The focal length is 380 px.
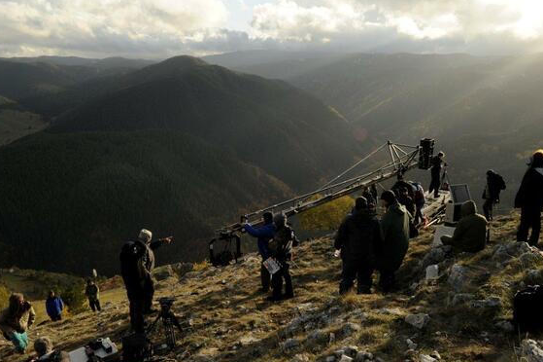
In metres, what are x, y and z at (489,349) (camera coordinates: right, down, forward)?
(3.45, 2.68, 6.01)

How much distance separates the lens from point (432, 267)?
10.3 meters

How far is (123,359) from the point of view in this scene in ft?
30.2

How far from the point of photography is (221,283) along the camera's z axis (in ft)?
52.9

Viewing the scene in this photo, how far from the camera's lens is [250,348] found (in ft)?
27.5

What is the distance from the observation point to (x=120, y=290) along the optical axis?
5332 centimetres

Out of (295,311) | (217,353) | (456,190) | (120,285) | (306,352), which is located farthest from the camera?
(120,285)

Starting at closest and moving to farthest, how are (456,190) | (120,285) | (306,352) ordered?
(306,352)
(456,190)
(120,285)

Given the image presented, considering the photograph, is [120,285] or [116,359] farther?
[120,285]

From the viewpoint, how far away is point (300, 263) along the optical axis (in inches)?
653

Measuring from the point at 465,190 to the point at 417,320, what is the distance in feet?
43.7

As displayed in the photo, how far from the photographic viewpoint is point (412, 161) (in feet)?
78.2

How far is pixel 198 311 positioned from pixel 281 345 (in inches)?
198

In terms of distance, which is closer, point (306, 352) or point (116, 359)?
point (306, 352)

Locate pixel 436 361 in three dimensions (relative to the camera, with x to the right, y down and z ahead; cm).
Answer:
(257, 281, 587)

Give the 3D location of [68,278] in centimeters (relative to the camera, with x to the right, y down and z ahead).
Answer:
(-3965, 1910, 7239)

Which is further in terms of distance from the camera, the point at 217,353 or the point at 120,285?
the point at 120,285

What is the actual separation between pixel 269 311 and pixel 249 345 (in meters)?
2.32

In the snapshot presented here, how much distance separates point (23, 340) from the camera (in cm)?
1160

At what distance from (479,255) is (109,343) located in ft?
32.5

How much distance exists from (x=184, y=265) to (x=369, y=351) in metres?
61.4

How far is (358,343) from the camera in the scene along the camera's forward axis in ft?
22.6

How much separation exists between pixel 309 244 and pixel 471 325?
14002 mm
